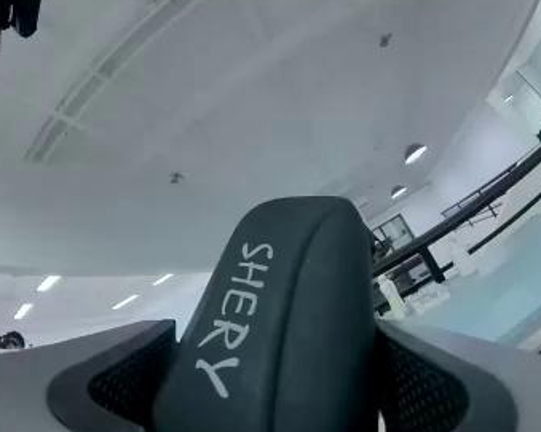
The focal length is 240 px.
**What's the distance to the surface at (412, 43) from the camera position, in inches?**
131.4 in

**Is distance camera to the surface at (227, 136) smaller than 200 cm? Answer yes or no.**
No

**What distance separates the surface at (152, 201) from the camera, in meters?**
3.792 m

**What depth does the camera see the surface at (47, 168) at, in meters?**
2.304 m

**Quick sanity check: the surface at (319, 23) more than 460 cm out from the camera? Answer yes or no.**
No

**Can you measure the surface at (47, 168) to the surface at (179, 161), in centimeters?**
184.2 cm

